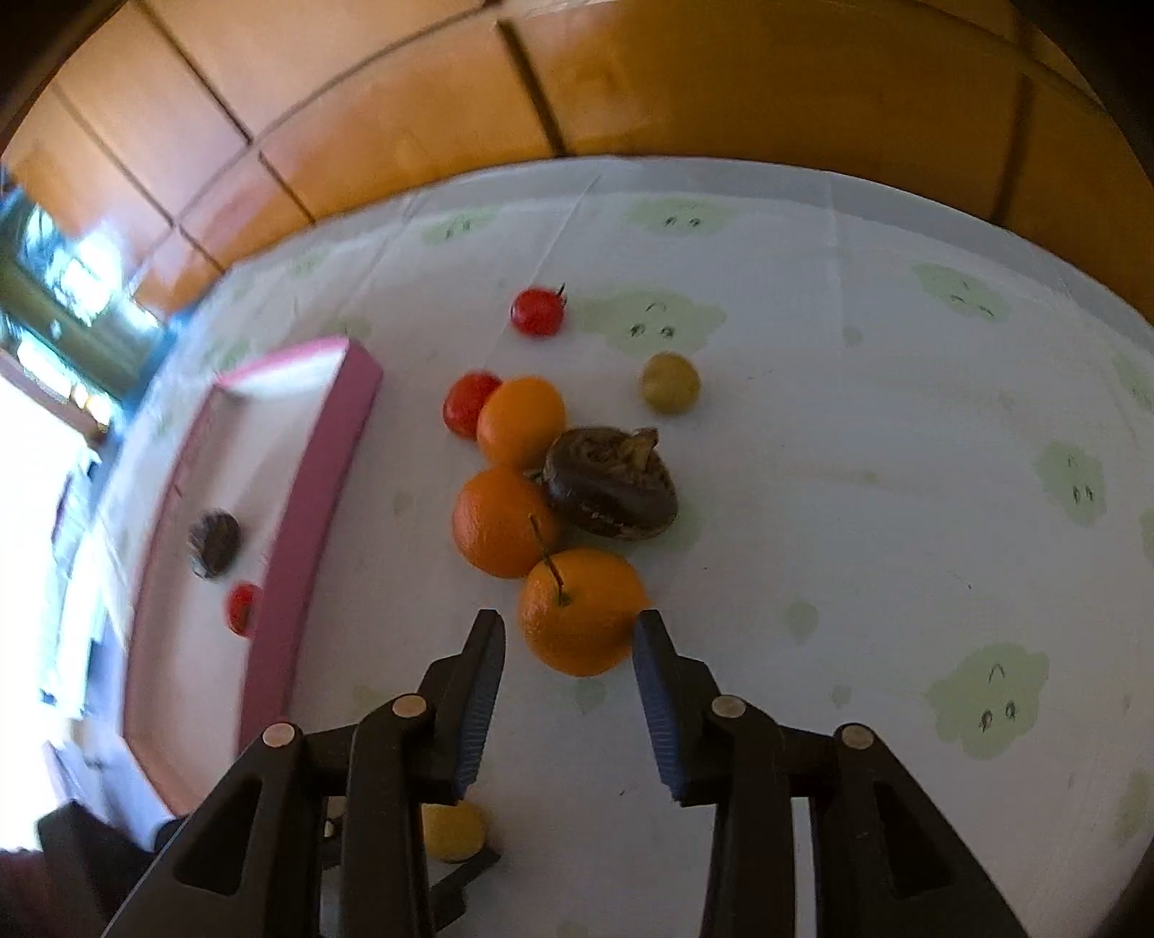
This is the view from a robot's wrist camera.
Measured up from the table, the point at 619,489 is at 3 cm.
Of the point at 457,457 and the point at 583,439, the point at 583,439 is higher.
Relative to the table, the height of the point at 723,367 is 0 cm.
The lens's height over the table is 15 cm.
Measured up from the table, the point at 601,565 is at 3 cm.
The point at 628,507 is 3 cm above the table.
